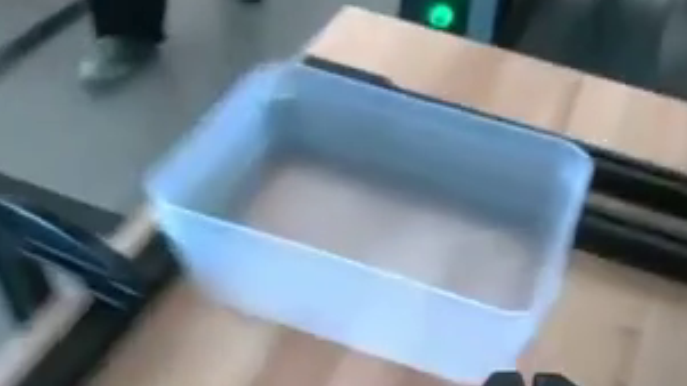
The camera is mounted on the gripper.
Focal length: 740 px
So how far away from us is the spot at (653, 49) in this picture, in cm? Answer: 176.4 cm
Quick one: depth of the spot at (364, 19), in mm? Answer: 547 mm
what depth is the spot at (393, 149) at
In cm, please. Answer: 42.7 cm
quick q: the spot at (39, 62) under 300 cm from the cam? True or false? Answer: true
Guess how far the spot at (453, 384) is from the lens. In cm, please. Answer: 32.8 cm
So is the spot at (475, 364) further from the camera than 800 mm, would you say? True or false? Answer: false
